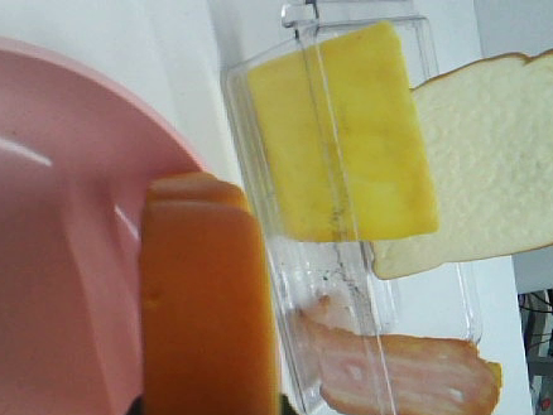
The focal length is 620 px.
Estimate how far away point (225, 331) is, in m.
0.083
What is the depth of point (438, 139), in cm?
33.0
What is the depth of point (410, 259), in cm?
35.5
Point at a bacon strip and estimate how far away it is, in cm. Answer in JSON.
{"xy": [443, 385], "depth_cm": 25.5}
